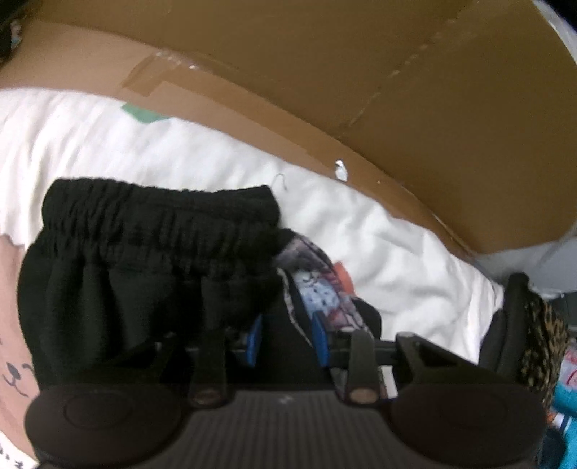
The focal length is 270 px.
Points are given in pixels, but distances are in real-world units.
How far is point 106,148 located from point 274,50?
5.59 inches

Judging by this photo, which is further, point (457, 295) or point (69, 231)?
point (457, 295)

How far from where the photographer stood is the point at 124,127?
0.513ft

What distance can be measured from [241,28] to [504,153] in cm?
20.8

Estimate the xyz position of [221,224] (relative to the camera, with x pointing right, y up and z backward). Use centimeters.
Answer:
(-3.2, 1.4, -12.5)

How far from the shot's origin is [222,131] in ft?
0.64

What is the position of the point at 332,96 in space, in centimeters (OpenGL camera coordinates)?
(3.3, 11.8, -17.1)

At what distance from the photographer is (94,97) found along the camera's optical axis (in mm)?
156

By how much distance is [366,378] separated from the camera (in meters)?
0.07

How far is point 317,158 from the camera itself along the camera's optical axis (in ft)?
0.72

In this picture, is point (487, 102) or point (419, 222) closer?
point (487, 102)

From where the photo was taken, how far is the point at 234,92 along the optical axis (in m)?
0.20

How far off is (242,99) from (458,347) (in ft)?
1.05

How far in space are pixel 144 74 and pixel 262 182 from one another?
0.17 metres

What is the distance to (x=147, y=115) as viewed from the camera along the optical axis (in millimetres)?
172

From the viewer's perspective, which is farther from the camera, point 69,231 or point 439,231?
point 439,231

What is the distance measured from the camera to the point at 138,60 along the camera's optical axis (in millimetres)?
180

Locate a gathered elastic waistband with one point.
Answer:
[158, 220]
